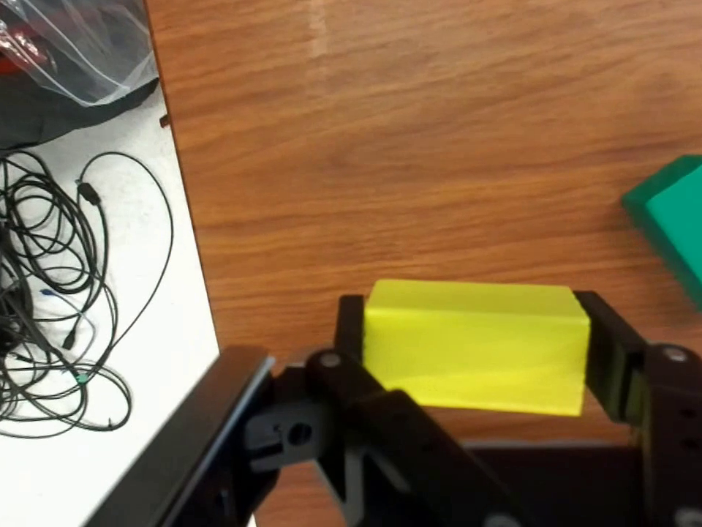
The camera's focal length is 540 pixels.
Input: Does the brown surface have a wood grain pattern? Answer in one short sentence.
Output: Yes, the brown surface shows a wood grain pattern.
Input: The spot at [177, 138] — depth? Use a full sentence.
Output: The spot at [177, 138] appears at a camera distance of 26.5 centimetres.
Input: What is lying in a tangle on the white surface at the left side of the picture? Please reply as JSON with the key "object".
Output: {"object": "black cables"}
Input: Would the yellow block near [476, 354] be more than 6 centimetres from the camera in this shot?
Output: yes
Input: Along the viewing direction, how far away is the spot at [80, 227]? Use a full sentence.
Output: The range from the camera to the spot at [80, 227] is 113.2 centimetres.
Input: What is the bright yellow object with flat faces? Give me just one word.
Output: Block
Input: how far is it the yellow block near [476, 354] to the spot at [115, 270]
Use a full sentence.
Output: Measured in 3D, the distance from the yellow block near [476, 354] to the spot at [115, 270] is 111.5 centimetres.
